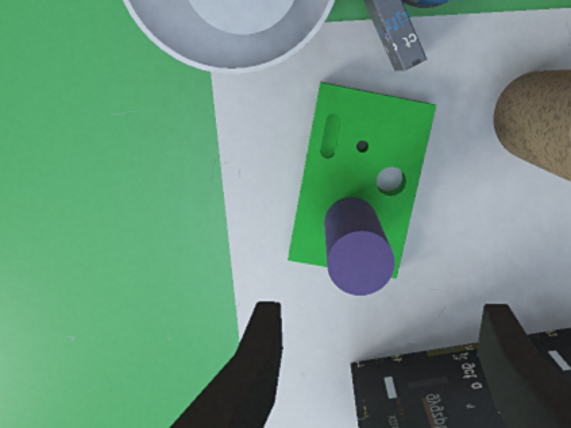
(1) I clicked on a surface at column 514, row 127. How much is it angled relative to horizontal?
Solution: 89 degrees
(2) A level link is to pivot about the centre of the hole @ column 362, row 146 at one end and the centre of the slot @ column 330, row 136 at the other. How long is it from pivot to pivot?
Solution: 1.8 cm
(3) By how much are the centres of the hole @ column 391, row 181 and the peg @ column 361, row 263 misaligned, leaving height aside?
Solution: 3.2 cm
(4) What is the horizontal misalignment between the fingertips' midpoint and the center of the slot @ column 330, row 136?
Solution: 2.6 cm
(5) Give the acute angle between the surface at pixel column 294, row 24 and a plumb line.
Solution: 34 degrees
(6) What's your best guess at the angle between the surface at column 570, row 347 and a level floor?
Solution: 90 degrees
